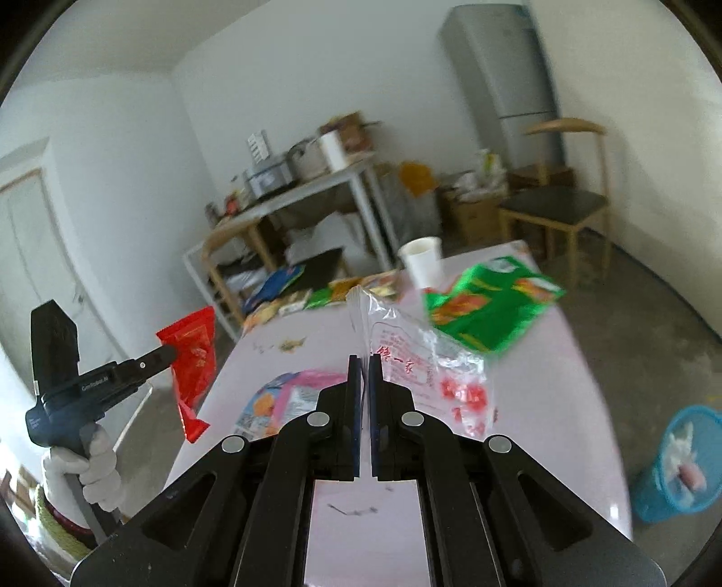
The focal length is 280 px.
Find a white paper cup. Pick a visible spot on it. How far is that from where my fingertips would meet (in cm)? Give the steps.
Where the fingertips would meet: at (370, 372), depth ≈ 12.9 cm
White paper cup: at (422, 262), depth ≈ 46.9 cm
Ahead = object depth - fingertip depth = 46.9 - 12.9 = 34.0 cm
Right of the fingertips ≈ 9.2 cm
Down from the fingertips ≈ -9.4 cm
Total distance = sqrt(ahead^2 + right^2 + down^2) = sqrt(34.0^2 + 9.2^2 + (-9.4)^2) = 36.5 cm
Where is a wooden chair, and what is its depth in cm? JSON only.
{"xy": [560, 203], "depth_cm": 81.0}
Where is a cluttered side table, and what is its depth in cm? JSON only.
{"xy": [312, 184], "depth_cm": 107.0}
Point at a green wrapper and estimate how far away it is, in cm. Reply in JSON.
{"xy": [492, 307], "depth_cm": 37.1}
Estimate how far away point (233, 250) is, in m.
2.156
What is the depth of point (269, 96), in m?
1.911
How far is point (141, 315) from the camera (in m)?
1.504
